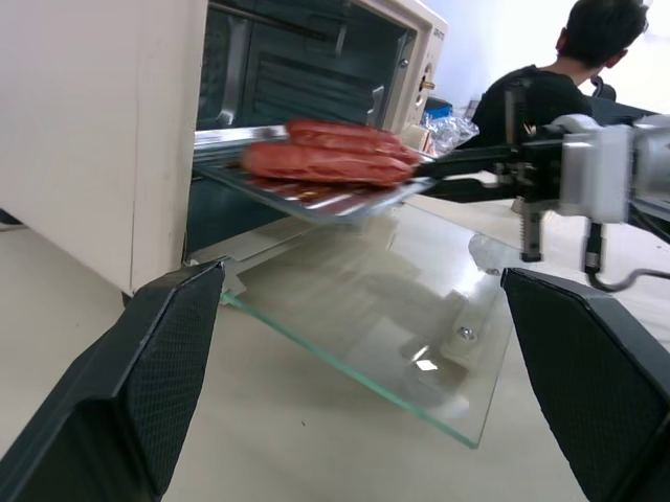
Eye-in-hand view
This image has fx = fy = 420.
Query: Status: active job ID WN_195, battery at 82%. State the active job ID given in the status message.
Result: The active job ID is WN_195.
Query: the door located at <419, 314> or pixel <581, 471> nearer to camera
Result: pixel <581, 471>
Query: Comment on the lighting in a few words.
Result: Bright, with glare on the glass.
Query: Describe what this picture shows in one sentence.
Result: A robot arm holds a metal tray with reddish sausage-like items at the opening of a small white oven with its glass door down, while a person with dark hair sits in the background.
